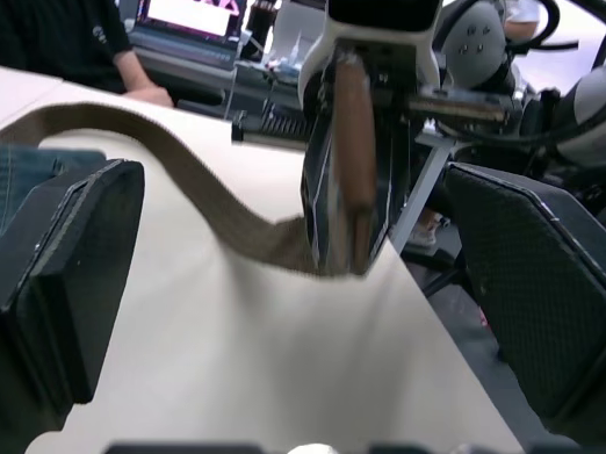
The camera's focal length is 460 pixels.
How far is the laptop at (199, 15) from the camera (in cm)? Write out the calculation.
Physical size ≈ 32.0 cm
Endpoints: (139, 1), (241, 26)
Apparent size = √((241 - 139)² + (26 - 1)²) = 105 px
Depth = focal length × physical size / apparent size = 460 × 32.0 / 105 = 140.2 cm
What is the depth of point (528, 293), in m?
0.072
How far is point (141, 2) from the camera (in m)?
1.402
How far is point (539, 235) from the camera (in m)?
0.070
